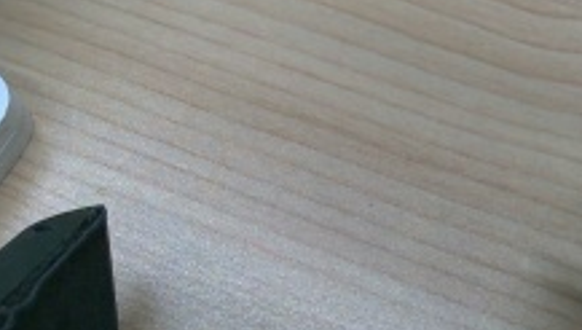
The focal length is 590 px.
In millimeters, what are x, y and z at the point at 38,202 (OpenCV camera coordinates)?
(-48, 7, 112)

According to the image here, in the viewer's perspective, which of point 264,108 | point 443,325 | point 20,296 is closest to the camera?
point 20,296

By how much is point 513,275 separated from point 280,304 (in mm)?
42

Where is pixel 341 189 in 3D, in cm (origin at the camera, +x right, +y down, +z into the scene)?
(1.0, 0.5, 11.2)

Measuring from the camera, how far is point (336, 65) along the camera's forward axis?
127mm

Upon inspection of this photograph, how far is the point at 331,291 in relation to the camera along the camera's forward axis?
102 mm

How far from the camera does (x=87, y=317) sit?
0.255 ft

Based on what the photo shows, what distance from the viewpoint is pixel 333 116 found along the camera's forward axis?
0.120 metres

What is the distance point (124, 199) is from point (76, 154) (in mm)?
15

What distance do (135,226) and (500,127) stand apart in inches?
2.94

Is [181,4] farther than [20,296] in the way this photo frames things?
Yes

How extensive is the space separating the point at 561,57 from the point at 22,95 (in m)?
0.116

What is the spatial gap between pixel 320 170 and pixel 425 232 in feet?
0.076

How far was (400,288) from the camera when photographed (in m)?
0.102

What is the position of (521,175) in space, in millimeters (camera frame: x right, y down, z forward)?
(45, 2, 112)

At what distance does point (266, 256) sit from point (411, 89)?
4.7 cm

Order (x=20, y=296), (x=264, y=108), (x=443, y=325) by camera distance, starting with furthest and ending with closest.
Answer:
1. (x=264, y=108)
2. (x=443, y=325)
3. (x=20, y=296)

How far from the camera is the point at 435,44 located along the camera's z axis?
129mm

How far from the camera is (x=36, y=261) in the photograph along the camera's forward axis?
6.9 centimetres

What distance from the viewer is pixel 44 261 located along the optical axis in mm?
70

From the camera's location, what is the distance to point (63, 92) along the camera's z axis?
125mm

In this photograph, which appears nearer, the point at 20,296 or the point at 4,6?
the point at 20,296
